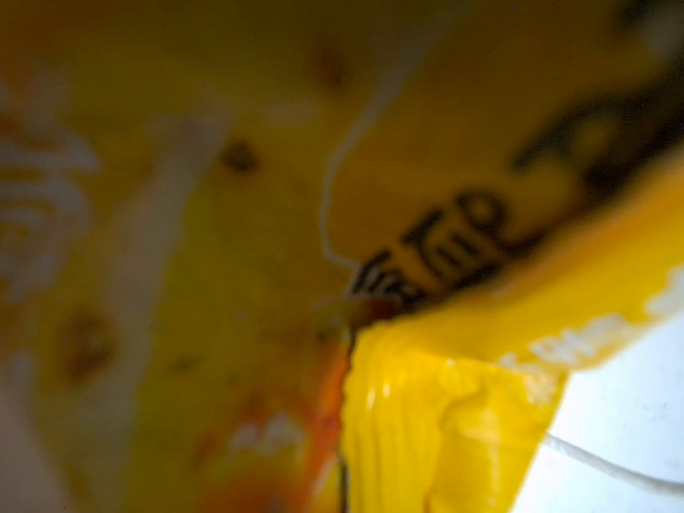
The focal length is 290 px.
the point at (325, 471) camera range	6.1cm.
the point at (594, 451)/the point at (355, 471) farther from lens	The point at (594, 451).
the point at (594, 451) → the point at (621, 392) length	2.6cm.
real distance the point at (325, 471) to the point at (608, 427)	12.5cm.
the point at (624, 490) depth estimate	10.7cm.
depth at the point at (608, 427)	11.2cm.
the point at (621, 392) camera distance	11.4cm.
the point at (638, 415) → the point at (624, 490) length	2.7cm.
